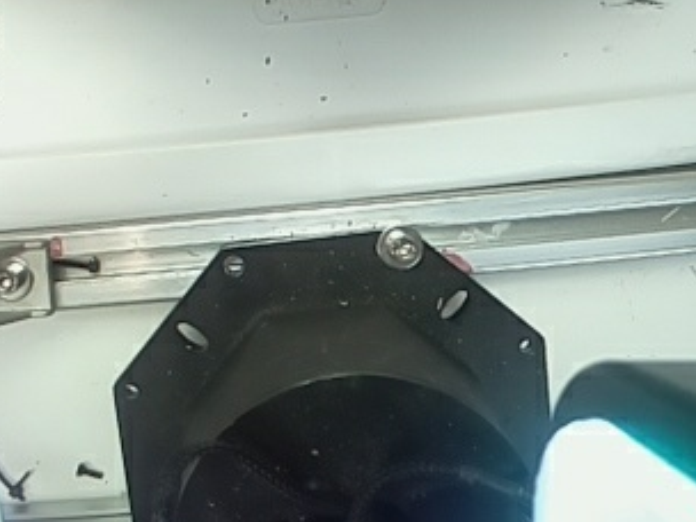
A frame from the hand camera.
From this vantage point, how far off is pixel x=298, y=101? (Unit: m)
0.254
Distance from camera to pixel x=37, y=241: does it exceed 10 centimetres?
Yes.
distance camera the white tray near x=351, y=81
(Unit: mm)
256
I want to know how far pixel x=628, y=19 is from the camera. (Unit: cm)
26.7
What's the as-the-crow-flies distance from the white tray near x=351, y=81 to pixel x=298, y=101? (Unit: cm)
1.9
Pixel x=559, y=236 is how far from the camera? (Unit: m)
0.270
